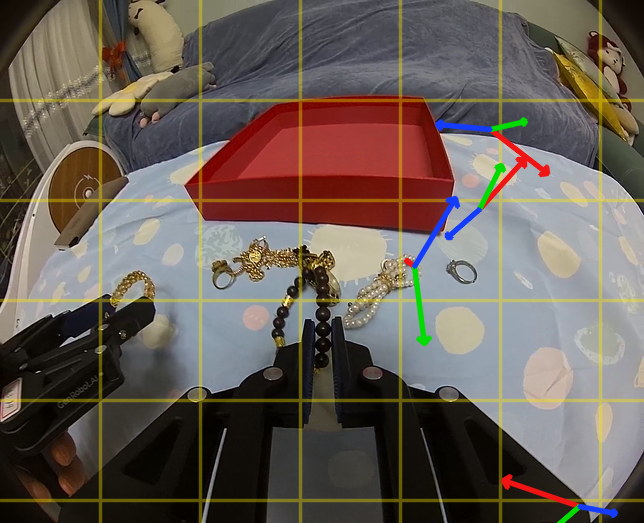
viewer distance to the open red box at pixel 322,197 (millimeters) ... 186
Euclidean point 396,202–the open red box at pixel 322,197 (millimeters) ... 56
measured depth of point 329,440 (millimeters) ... 107
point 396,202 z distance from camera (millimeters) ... 170
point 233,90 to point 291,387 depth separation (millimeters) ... 712
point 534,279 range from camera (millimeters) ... 142
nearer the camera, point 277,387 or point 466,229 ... point 277,387
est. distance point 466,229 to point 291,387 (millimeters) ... 187
